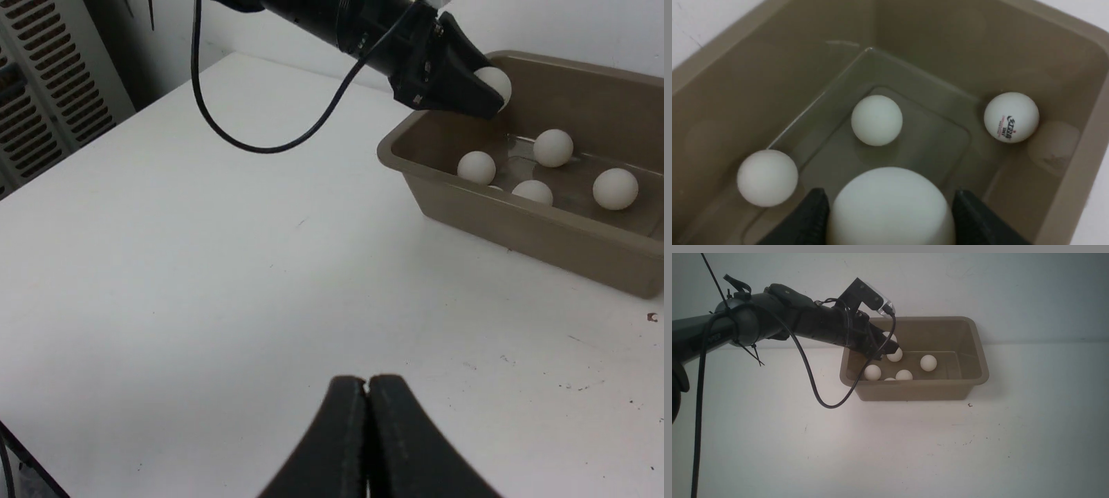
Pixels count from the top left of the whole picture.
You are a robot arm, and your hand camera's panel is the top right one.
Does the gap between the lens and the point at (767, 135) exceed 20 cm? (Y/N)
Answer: Y
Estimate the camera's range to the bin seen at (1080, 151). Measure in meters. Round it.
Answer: Close to 0.20 m.
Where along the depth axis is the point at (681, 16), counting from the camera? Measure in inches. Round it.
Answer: 11 in from the camera.
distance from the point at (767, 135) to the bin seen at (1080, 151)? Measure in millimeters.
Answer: Roughly 214 mm in a straight line.
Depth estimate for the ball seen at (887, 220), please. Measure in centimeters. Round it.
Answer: Close to 10 cm.
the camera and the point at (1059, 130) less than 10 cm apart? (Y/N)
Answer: N
